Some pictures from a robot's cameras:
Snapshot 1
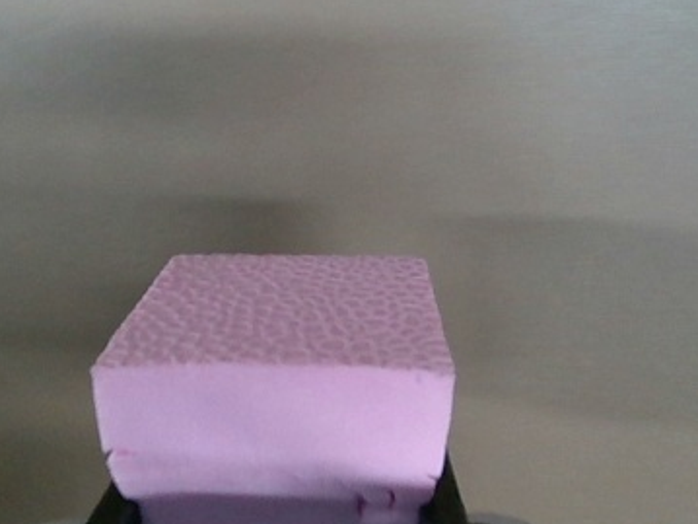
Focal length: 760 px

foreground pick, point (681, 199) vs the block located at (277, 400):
The block located at (277, 400)
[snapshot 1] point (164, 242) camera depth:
278 millimeters
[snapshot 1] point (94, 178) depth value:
274 millimeters
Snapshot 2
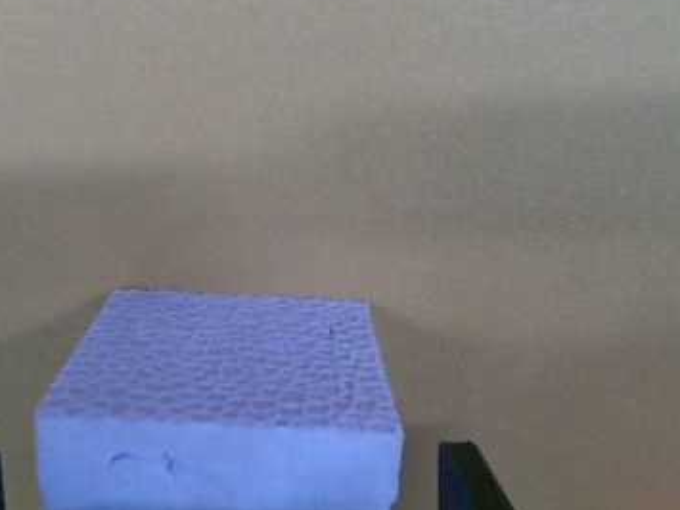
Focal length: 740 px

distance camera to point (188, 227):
170 millimeters
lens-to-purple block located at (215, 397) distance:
128 millimeters
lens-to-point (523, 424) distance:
190 millimeters
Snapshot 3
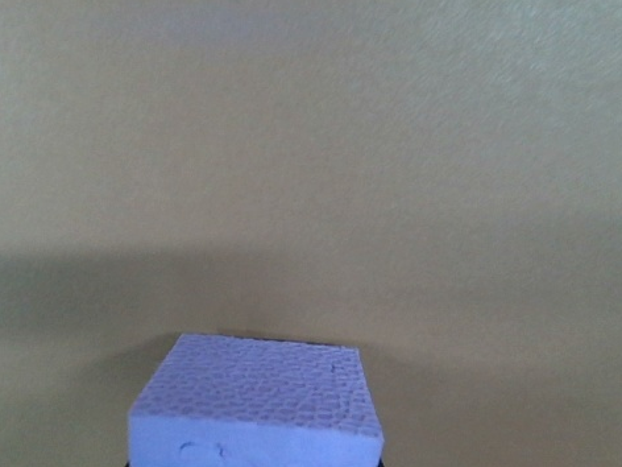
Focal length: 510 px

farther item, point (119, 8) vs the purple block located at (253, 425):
Point (119, 8)
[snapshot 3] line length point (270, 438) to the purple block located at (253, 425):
5 millimeters
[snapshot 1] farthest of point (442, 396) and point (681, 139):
Point (681, 139)
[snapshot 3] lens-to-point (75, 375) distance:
186 millimeters
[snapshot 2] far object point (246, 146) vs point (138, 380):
Point (246, 146)
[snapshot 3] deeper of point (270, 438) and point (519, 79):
Point (519, 79)
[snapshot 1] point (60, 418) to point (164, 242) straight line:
89 millimeters
